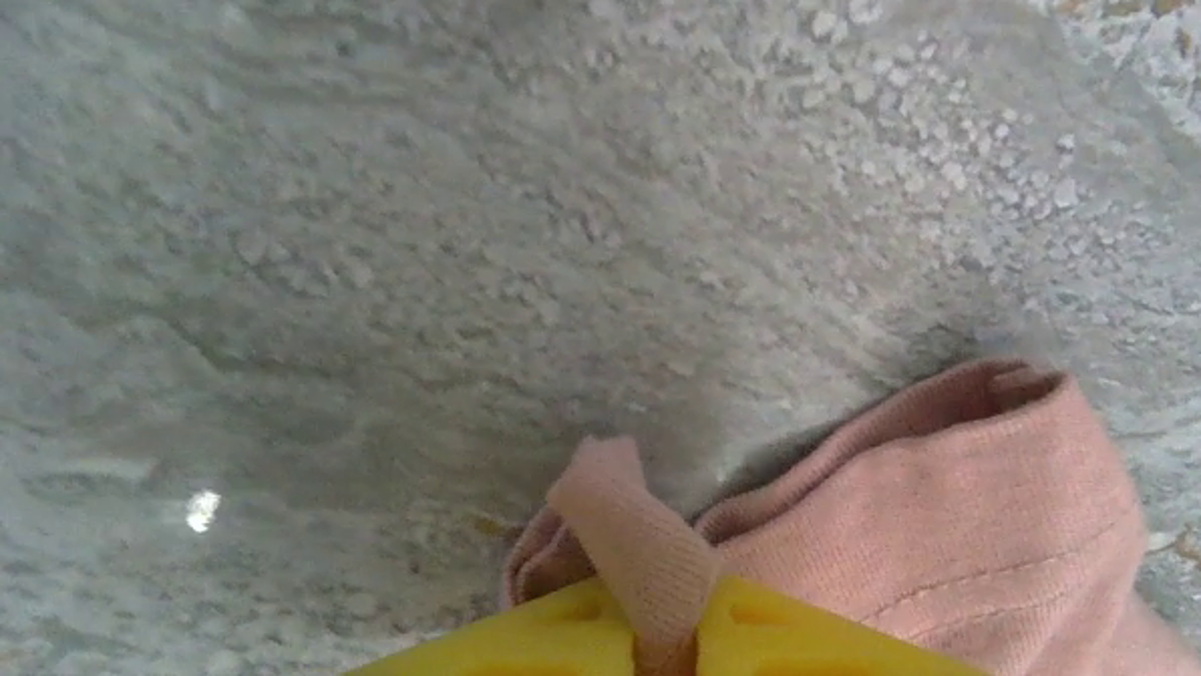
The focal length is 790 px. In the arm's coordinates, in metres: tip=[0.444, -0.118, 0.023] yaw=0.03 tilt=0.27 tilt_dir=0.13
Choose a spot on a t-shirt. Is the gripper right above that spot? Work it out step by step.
T-shirt: at (640, 544)
Where the gripper would land: (654, 589)
Error right in the picture ~ -0.004 m
Error up in the picture ~ 0.020 m
Picture right, in the arm's axes = (cos(yaw), sin(yaw)) = (cos(0.03), sin(0.03)) = (1.000, 0.030)
Picture up, in the arm's axes = (-sin(yaw), cos(yaw)) = (-0.030, 1.000)
Move = error right * picture right + error up * picture up = -0.004 * (1.000, 0.030) + 0.020 * (-0.030, 1.000) = (-0.005, 0.020) m
Target = tip + move = (0.444, -0.118) + (-0.005, 0.020) = (0.439, -0.098) m
Length of the move = sqrt((-0.005)**2 + 0.020**2) = 0.021 m
Lined up (within 0.02 m)? 0.021 >= 0.02, so no
